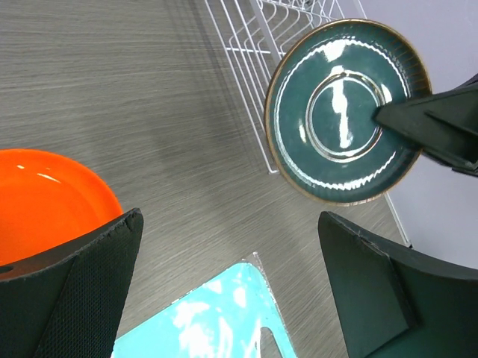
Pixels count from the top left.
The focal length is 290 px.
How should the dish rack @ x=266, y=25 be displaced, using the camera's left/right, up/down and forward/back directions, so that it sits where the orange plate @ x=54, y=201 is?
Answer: left by 19.0 centimeters, then down by 20.0 centimeters, then back by 9.5 centimeters
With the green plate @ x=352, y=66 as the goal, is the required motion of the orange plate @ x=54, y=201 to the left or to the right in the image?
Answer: right
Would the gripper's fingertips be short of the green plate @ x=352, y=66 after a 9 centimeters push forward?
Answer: yes
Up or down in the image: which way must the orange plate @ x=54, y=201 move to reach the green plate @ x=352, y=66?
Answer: up
